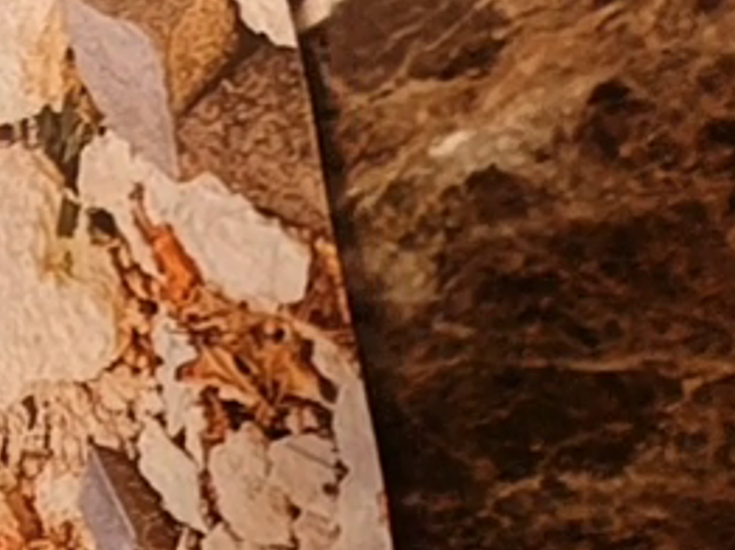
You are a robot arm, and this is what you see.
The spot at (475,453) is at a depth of 9.4 centimeters.
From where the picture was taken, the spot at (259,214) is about 10.8 centimeters away.
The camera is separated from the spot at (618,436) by 8.5 centimeters.
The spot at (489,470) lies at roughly 9.3 centimeters from the camera.
